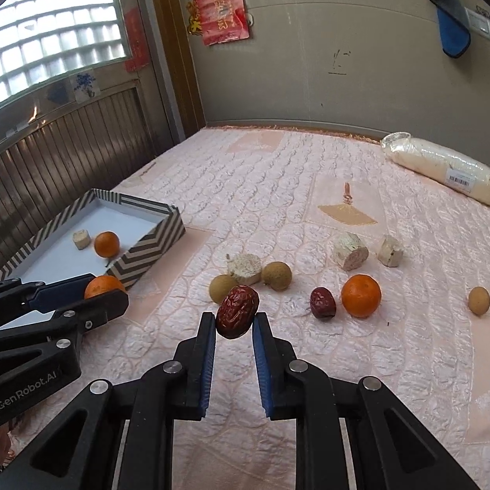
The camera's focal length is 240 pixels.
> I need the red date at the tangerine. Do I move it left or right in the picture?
right
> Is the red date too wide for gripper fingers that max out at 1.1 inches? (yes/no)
No
